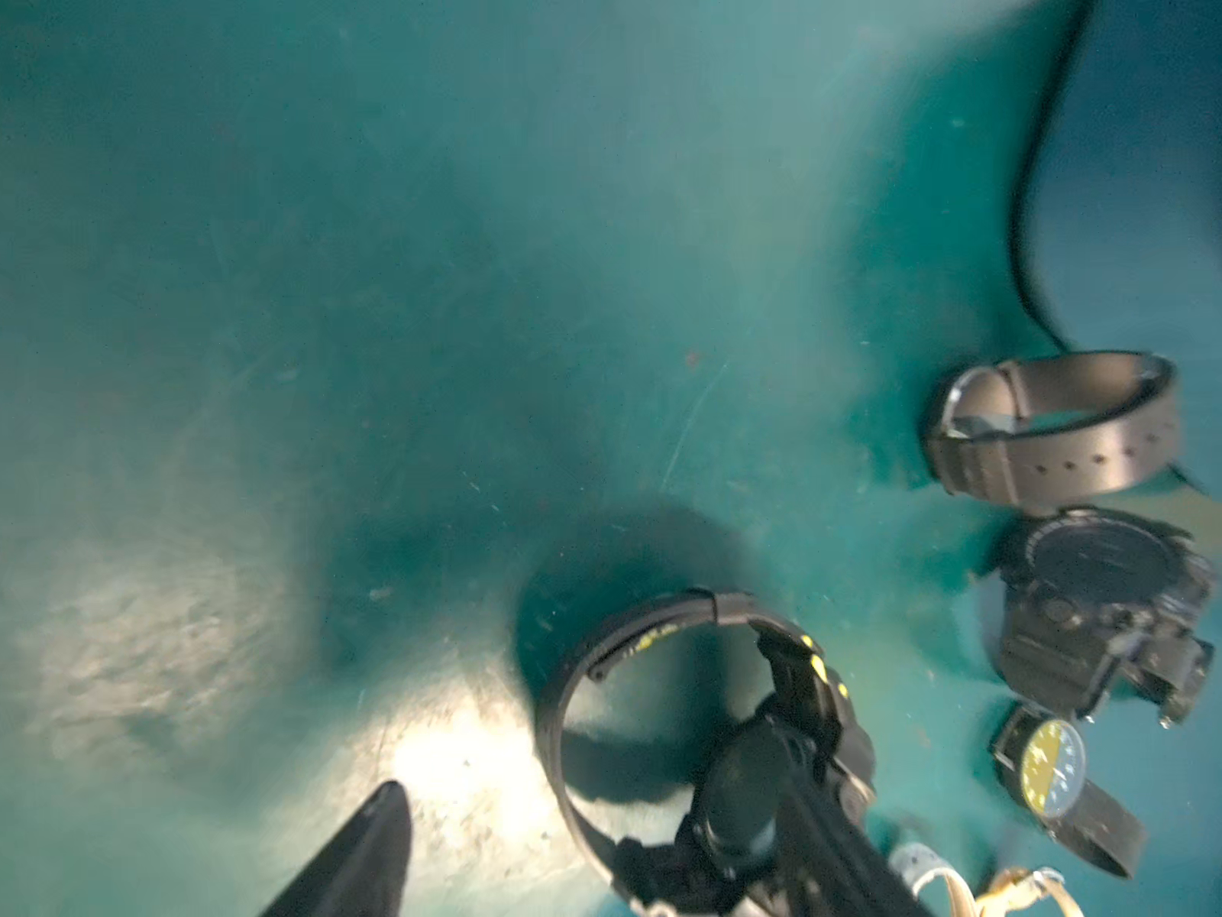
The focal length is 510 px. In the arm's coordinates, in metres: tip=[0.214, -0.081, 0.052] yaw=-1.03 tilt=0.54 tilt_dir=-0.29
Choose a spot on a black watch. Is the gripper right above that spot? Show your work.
Black watch: pixel (1107, 578)
Spot straight below the gripper: (535, 677)
Offset right in the image: about 0.191 m
Offset up in the image: about 0.010 m
Image right, in the arm's axes = (cos(yaw), sin(yaw)) = (cos(-1.03), sin(-1.03)) = (0.515, -0.857)
Image up, in the arm's axes = (-sin(yaw), cos(yaw)) = (0.857, 0.515)
Move = offset right * image right + offset up * image up = 0.191 * (0.515, -0.857) + 0.010 * (0.857, 0.515) = (0.107, -0.159) m
New position = tip + move = (0.214, -0.081) + (0.107, -0.159) = (0.321, -0.240) m
Length of the move = sqrt(0.107^2 + (-0.159)^2) = 0.192 m
Lined up (within 0.02 m)? 0.192 >= 0.02, so no
